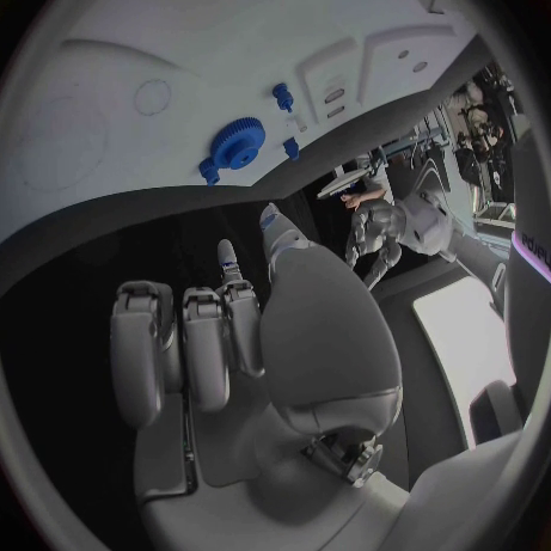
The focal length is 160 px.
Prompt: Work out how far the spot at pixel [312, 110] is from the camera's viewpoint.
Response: 5.8 inches.

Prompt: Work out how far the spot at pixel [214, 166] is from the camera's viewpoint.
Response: 6.0 inches.

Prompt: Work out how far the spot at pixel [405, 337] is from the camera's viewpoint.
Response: 59.7 inches.

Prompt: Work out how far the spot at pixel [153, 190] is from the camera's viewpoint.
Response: 5.6 inches.

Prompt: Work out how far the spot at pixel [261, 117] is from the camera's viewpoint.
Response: 5.2 inches.

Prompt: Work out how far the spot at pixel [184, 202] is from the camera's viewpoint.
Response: 8.9 inches.

